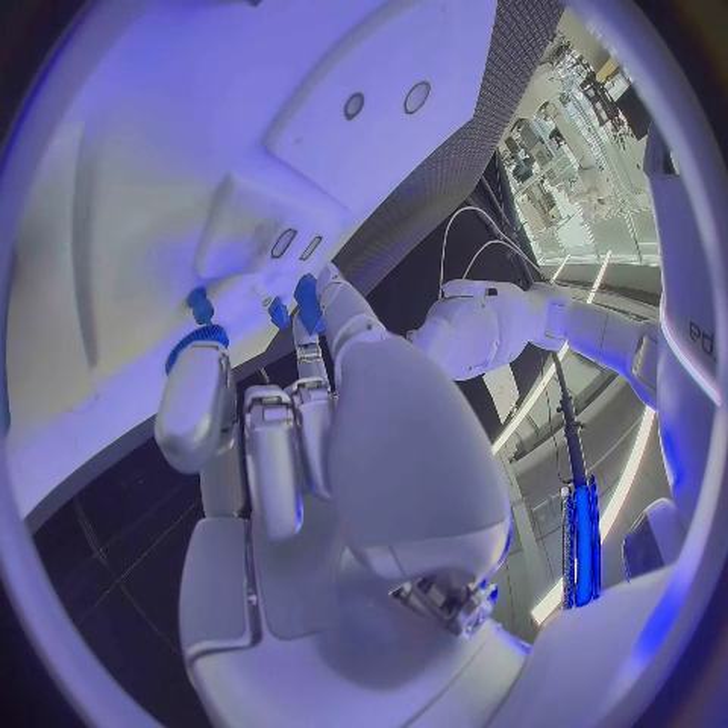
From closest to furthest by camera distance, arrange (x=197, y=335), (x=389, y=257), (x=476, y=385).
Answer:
(x=197, y=335)
(x=389, y=257)
(x=476, y=385)

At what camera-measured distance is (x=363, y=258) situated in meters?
0.33

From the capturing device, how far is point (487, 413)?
100.5 cm

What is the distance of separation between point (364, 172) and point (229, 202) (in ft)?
0.32

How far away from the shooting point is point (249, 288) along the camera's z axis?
0.499 feet

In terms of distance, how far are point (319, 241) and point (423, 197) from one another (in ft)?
0.68

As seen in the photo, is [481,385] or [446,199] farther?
[481,385]

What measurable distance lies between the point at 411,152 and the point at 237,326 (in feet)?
0.69

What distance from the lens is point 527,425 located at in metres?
2.48

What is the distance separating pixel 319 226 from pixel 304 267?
46 millimetres

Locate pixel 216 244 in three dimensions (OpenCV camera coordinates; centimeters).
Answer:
(-7.3, -4.9, 8.4)

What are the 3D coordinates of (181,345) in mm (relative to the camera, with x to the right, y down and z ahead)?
(-136, -12, 123)

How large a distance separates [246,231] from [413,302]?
0.84 meters

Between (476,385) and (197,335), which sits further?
(476,385)

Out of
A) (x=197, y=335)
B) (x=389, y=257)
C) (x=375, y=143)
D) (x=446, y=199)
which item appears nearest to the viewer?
(x=375, y=143)

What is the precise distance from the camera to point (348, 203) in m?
0.15

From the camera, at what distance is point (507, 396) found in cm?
100.2

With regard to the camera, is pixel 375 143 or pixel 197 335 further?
pixel 197 335

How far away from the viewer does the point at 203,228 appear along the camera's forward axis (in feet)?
0.25

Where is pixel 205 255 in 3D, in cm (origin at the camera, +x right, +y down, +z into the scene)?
(-8.0, -4.6, 8.4)

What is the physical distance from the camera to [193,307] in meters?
0.10

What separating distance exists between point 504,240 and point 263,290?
666 mm

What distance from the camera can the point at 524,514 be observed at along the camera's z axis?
1.51 m
